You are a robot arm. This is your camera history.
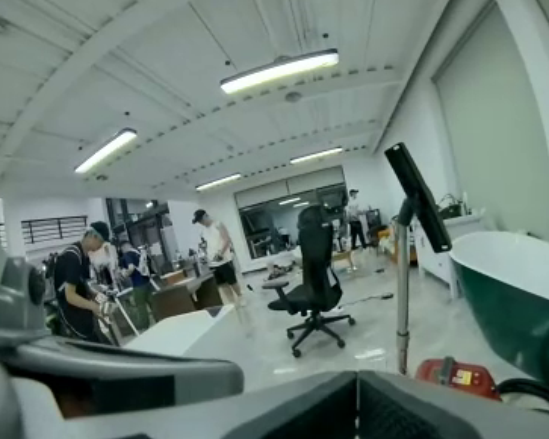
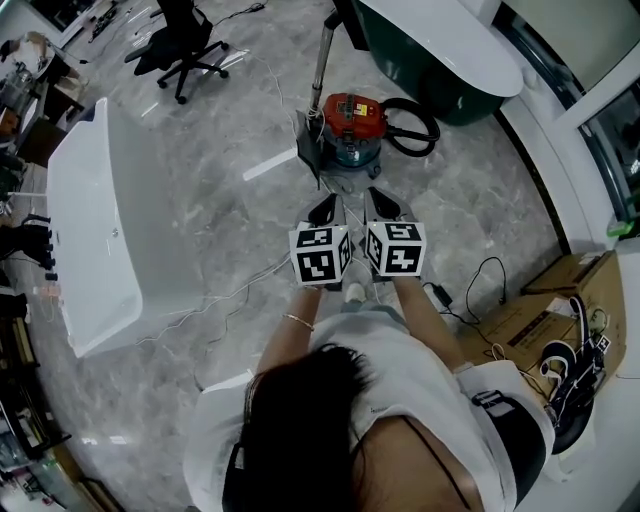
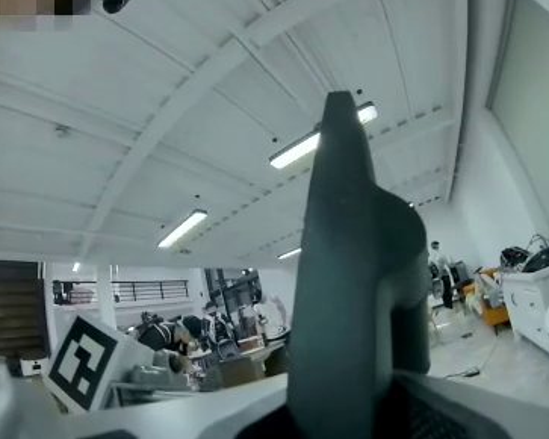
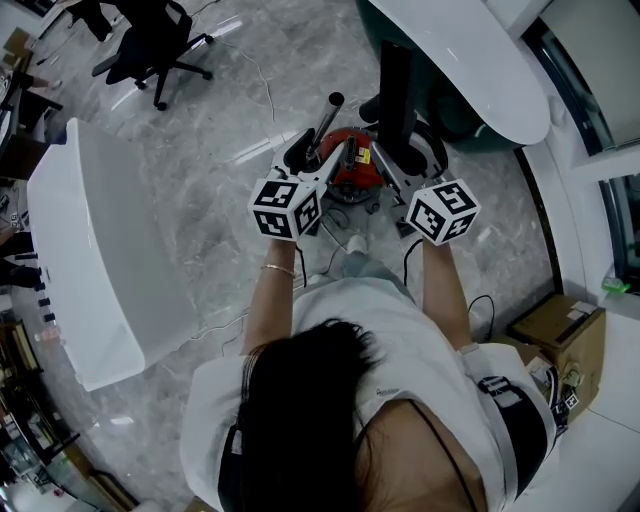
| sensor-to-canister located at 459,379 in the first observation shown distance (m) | 0.43 |
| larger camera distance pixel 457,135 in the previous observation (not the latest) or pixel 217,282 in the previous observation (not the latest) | pixel 217,282 in the previous observation (not the latest) |
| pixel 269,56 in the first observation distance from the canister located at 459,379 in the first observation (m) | 3.08 |
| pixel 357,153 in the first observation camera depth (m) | 4.83 |
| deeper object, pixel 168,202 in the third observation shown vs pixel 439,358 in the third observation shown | pixel 168,202 in the third observation shown |
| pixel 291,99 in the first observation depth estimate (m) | 2.65 |
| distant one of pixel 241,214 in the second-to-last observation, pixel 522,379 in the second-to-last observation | pixel 241,214 in the second-to-last observation |
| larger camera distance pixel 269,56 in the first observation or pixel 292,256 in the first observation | pixel 292,256 in the first observation |
